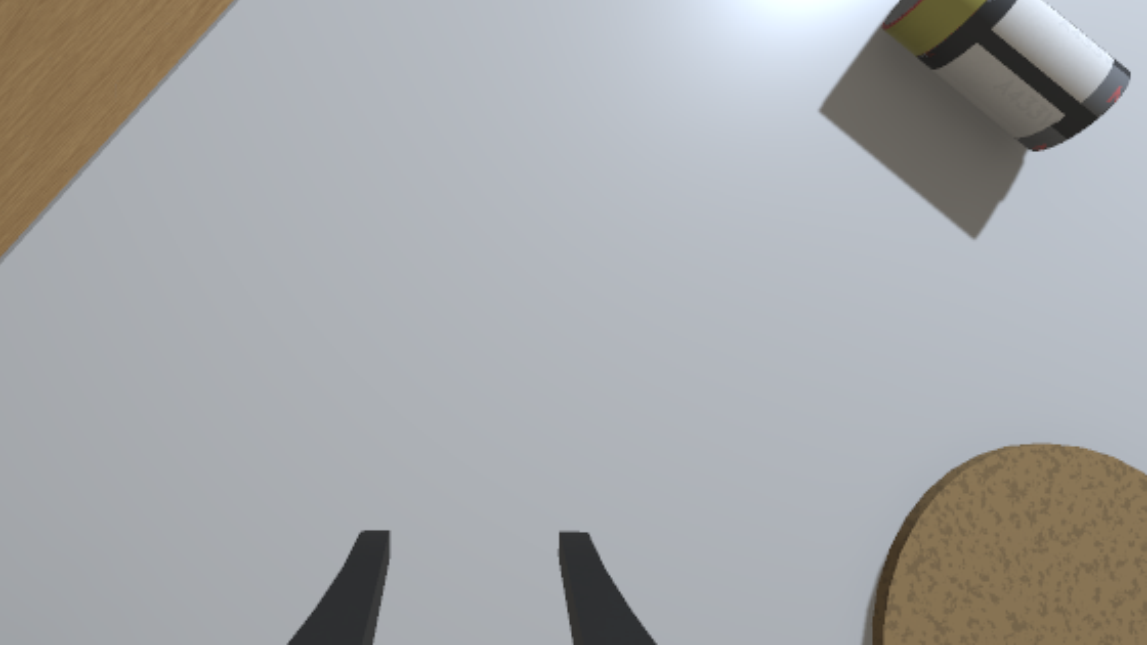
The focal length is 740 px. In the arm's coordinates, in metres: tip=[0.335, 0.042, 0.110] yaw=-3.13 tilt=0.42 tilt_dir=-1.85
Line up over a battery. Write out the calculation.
Battery: at (1006, 50)
Spot straight below the gripper: (440, 499)
Gap right in the picture ~ 0.130 m
Gap up in the picture ~ 0.103 m
Picture right, in the arm's axes = (cos(yaw), sin(yaw)) = (cos(-3.13), sin(-3.13)) = (-1.000, -0.012)
Picture up, in the arm's axes = (-sin(yaw), cos(yaw)) = (0.012, -1.000)
Move = gap right * picture right + gap up * picture up = 0.130 * (-1.000, -0.012) + 0.103 * (0.012, -1.000) = (-0.129, -0.105) m
New position = tip + move = (0.335, 0.042) + (-0.129, -0.105) = (0.206, -0.063) m
Length of the move = sqrt((-0.129)**2 + (-0.105)**2) = 0.166 m
Lined up before the move (within 0.02 m)? 0.166 >= 0.02, so no
